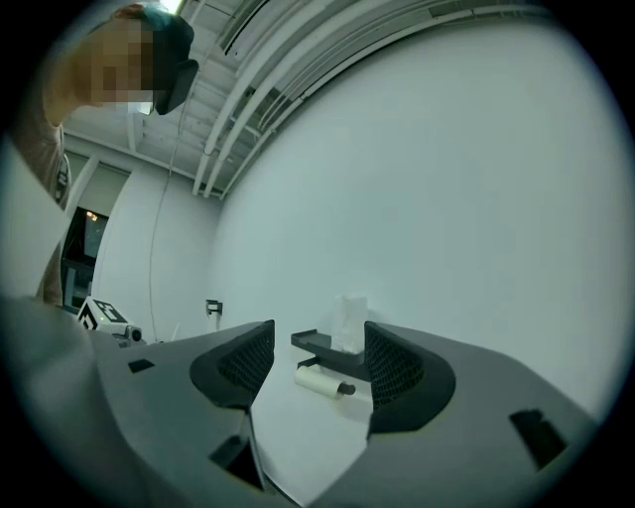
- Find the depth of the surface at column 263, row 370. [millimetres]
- Depth: 75mm.
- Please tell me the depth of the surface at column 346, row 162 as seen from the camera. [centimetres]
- Around 45.1cm.
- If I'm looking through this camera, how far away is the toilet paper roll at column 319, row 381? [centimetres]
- Looks like 23.3cm.
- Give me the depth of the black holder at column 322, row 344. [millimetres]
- Its depth is about 262mm.
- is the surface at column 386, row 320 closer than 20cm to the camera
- No.
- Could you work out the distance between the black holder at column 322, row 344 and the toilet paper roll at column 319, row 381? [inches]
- Around 2.9in.
